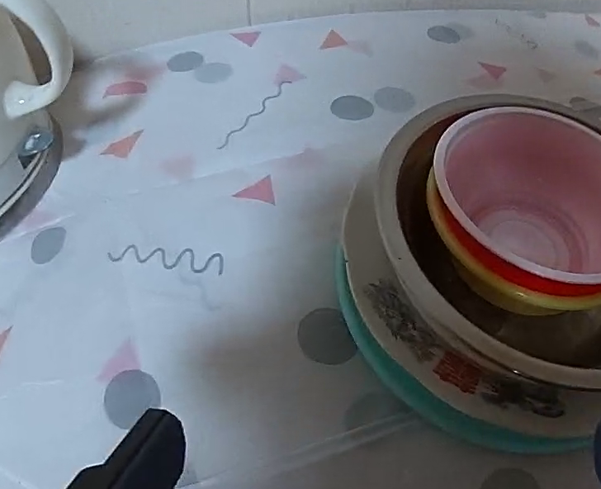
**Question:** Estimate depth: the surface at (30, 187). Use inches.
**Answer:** Somewhere near 12.3 in.

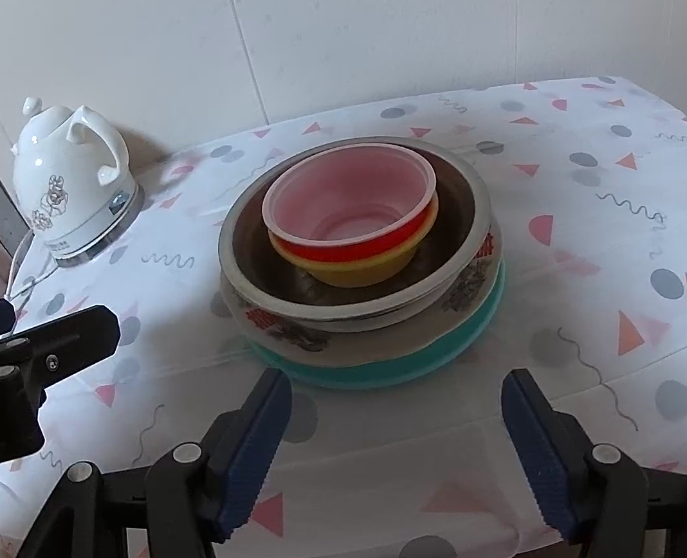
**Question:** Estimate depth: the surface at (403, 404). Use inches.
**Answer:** Somewhere near 9.0 in.

